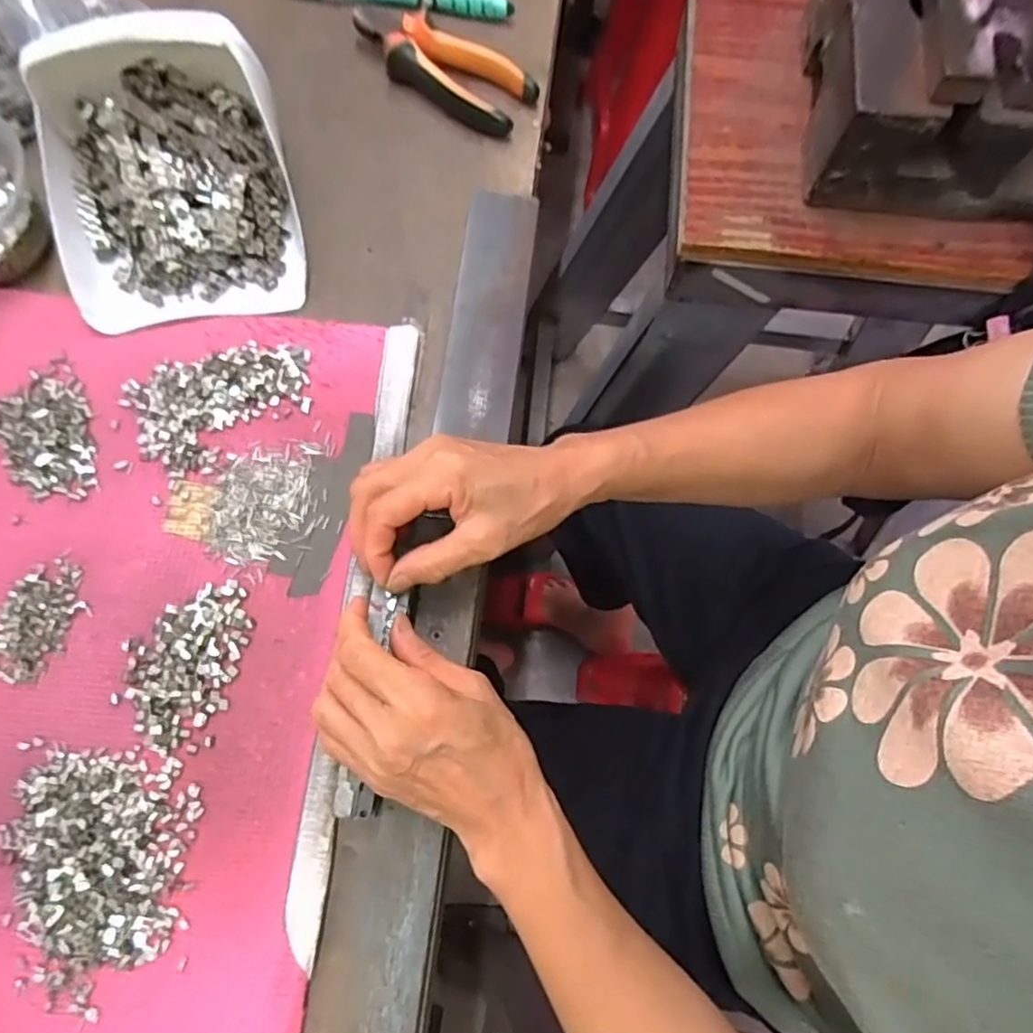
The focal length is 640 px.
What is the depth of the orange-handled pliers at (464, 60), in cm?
48.9
